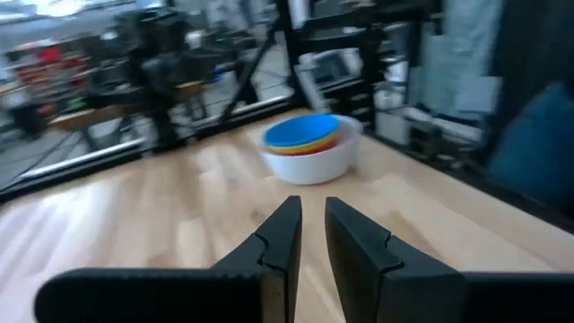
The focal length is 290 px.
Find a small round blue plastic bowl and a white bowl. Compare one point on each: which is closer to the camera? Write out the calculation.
Small round blue plastic bowl: at (303, 129), depth ~ 51.6 cm
White bowl: at (308, 170), depth ~ 41.6 cm
Compare the depths: 41.6 < 51.6
Answer: white bowl
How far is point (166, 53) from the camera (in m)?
0.579
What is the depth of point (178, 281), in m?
0.034
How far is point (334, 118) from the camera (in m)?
0.465
